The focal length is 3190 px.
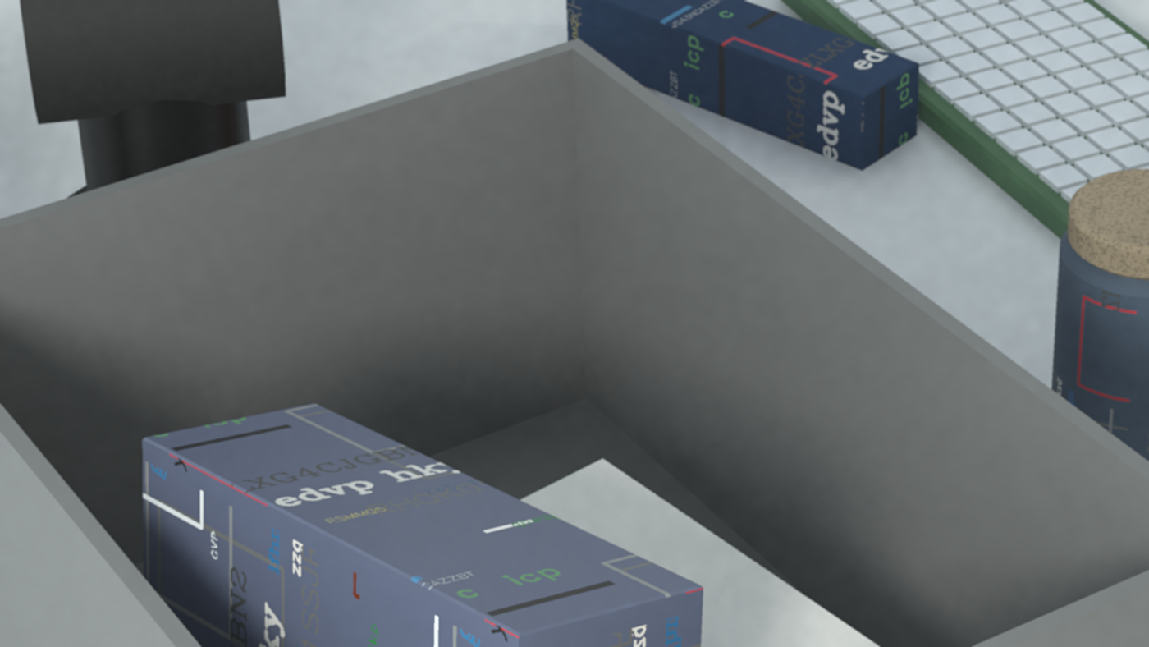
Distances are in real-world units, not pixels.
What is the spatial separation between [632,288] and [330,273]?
4.85 inches

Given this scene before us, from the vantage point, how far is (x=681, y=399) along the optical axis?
1275mm

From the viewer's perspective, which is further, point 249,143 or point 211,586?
point 249,143

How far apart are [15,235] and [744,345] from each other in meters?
0.276

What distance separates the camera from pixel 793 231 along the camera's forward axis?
45.45 inches

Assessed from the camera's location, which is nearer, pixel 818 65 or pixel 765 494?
pixel 765 494

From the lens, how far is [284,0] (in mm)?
1680

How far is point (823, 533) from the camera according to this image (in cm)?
120.5

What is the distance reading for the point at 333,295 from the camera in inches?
49.43

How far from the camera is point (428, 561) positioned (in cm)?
94.8

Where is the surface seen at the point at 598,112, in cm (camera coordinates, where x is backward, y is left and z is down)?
(-126.0, -1.0, -8.3)

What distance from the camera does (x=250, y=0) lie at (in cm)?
131.8

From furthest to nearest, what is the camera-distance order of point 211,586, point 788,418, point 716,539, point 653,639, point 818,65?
point 818,65, point 788,418, point 716,539, point 211,586, point 653,639

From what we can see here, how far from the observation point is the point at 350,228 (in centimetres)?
124.5

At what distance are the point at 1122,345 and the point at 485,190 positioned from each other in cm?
25.7

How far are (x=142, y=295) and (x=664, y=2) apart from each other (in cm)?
44.8

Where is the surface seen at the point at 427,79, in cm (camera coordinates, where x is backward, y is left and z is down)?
(-160.2, 7.4, -12.2)

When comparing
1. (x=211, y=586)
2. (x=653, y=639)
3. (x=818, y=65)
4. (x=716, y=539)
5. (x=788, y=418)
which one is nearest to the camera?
(x=653, y=639)

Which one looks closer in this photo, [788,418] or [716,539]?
[716,539]

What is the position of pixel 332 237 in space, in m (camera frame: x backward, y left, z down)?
(-1.242, 0.094, -0.033)

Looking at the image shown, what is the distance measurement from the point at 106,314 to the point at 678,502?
24.6 cm

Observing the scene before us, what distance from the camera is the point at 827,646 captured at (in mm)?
1056

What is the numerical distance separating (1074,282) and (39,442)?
0.401 meters
